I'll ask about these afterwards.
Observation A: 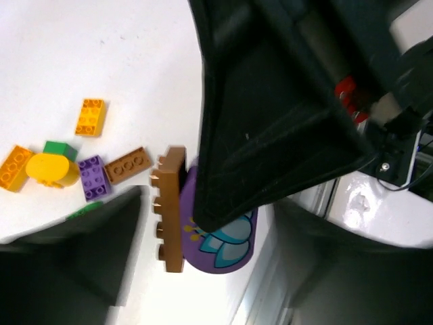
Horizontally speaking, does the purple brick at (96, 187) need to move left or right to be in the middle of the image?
right

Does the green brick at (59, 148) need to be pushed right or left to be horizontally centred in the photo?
right

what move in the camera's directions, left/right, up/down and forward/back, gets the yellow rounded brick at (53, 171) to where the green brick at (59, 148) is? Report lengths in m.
right: 0.001 m, up: 0.032 m, forward: 0.012 m

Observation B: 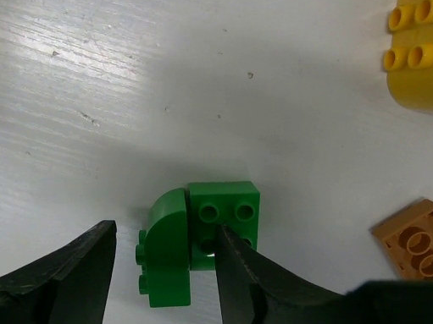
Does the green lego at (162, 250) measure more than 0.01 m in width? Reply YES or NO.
YES

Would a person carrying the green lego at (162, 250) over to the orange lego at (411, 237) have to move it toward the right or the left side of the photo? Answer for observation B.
right

